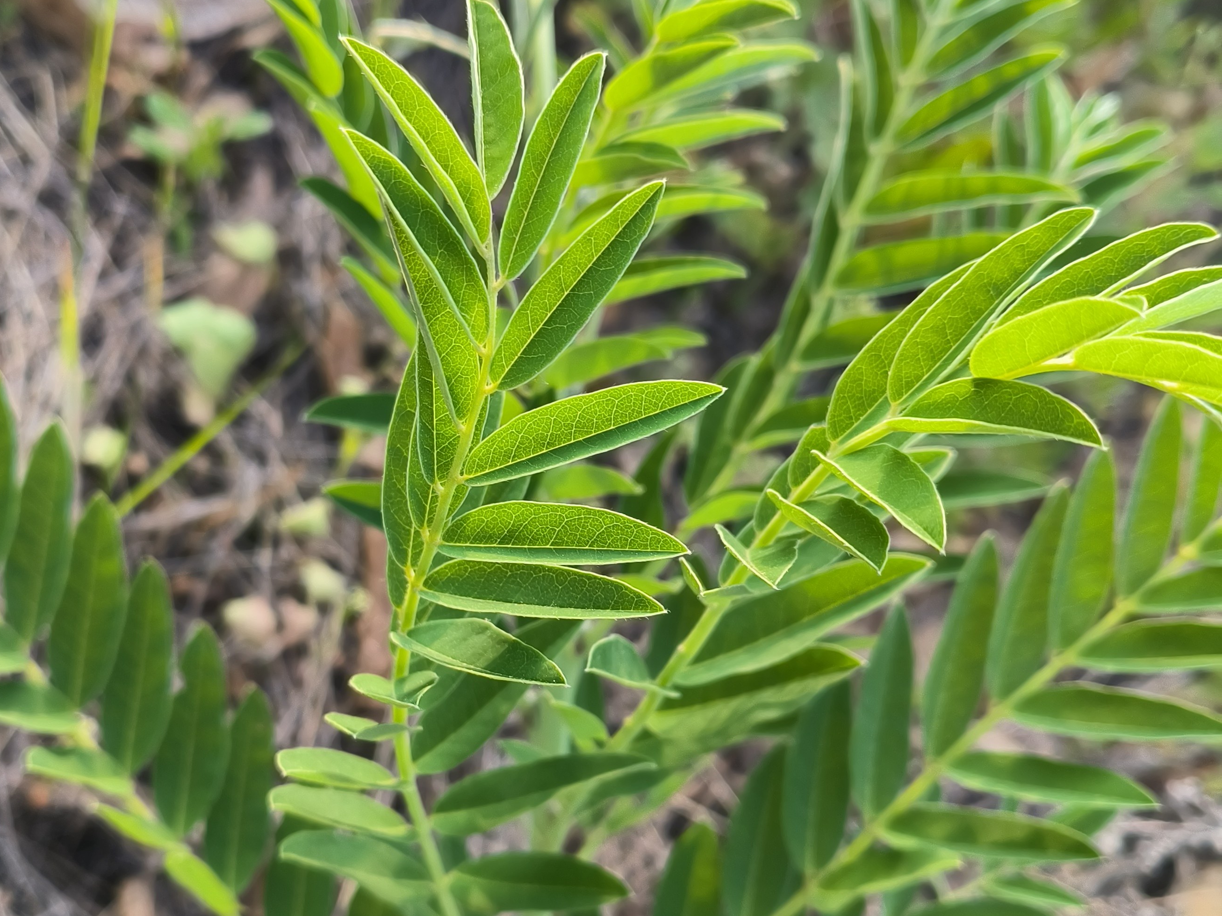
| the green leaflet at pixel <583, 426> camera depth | 6in. |
